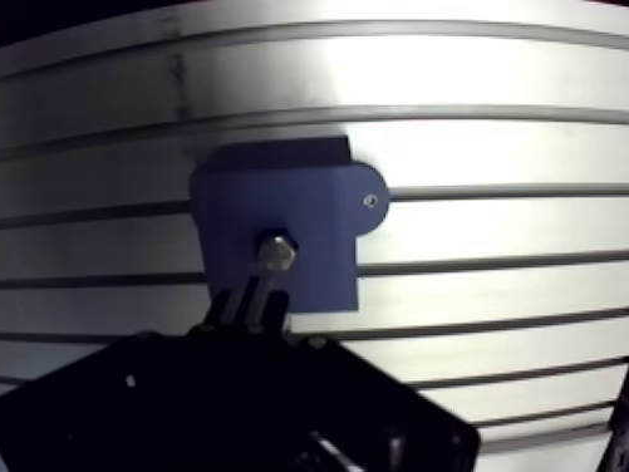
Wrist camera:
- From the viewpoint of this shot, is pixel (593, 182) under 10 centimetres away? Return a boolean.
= False
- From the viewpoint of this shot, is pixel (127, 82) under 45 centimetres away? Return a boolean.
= True
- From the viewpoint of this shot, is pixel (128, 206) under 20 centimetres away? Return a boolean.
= False
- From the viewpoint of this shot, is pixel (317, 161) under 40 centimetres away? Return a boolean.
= True
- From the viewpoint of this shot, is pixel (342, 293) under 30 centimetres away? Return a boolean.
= True
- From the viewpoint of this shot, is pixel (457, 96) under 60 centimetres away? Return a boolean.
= True
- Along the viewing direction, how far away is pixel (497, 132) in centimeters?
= 26.8
